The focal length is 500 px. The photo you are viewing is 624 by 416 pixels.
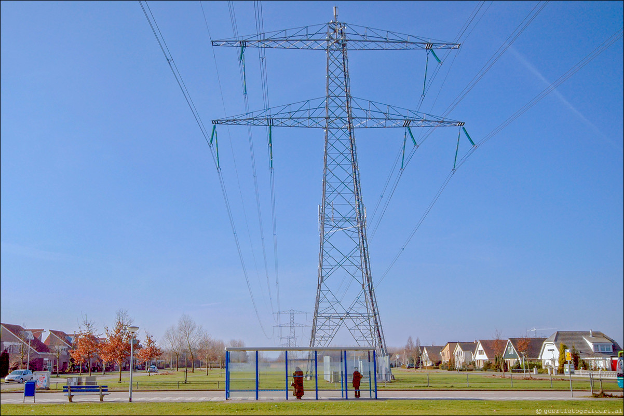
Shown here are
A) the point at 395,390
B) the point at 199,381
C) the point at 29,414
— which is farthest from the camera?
the point at 199,381

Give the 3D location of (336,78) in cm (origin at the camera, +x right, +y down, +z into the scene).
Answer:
(172, -927, 3547)

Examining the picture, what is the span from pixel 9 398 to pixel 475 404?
27.7 meters

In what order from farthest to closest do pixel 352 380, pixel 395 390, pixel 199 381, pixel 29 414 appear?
pixel 199 381 → pixel 395 390 → pixel 352 380 → pixel 29 414

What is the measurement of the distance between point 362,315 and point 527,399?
12880 mm

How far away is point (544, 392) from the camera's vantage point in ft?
109

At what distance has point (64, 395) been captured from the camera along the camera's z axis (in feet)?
103

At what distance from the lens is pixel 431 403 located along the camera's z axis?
23781mm

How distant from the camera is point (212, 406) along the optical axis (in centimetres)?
2278

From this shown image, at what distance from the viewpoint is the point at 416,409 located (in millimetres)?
20984

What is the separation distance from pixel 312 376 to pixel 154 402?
28.2ft

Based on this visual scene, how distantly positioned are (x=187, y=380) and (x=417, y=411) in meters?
37.7

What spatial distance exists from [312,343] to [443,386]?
12590 mm

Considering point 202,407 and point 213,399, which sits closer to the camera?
point 202,407

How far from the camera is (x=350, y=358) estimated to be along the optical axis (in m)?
27.7

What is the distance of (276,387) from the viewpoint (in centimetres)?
2736

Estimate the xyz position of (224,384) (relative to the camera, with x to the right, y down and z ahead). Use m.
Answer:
(-7.88, 15.78, 44.53)

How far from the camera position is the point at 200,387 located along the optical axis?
39531 millimetres

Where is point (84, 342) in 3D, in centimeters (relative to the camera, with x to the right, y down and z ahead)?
(-2600, 1542, 5694)

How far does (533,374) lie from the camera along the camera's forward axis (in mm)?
71500

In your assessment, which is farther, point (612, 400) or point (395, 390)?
point (395, 390)

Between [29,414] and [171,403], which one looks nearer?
[29,414]

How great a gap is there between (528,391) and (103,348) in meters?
43.9
